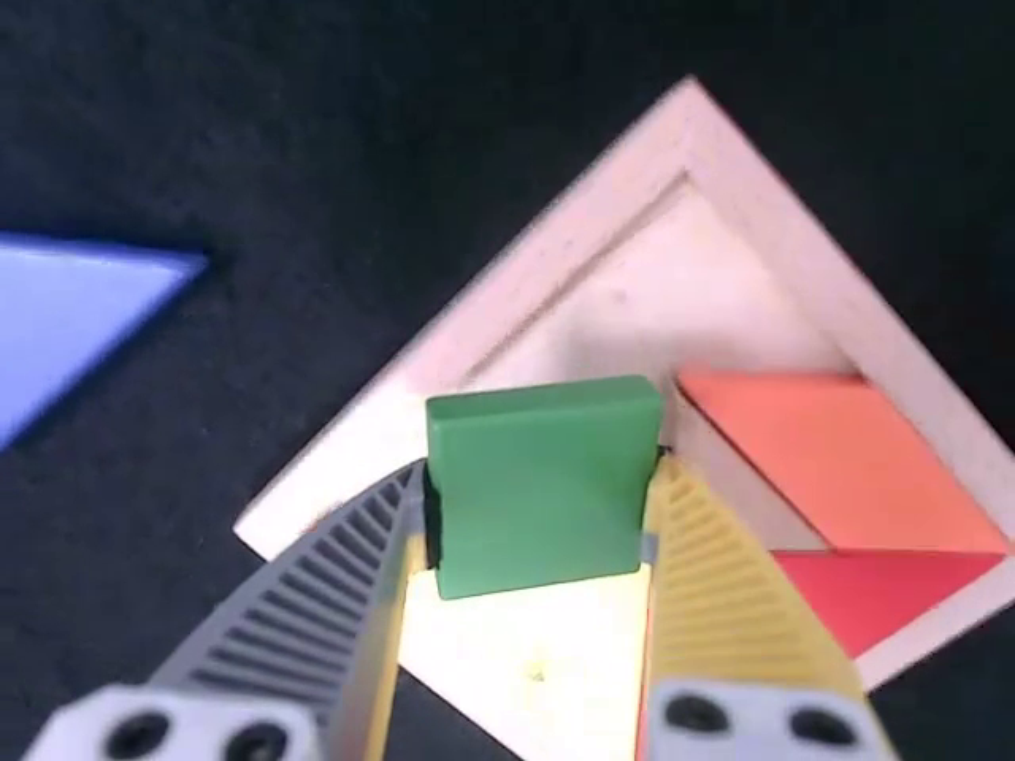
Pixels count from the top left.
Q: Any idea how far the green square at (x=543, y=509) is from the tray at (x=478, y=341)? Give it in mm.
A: About 33 mm
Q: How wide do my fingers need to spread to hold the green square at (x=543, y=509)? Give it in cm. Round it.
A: About 4 cm
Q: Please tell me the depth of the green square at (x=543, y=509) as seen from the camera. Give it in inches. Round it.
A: About 5 in
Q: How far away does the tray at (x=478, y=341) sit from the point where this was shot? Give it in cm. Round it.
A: About 13 cm
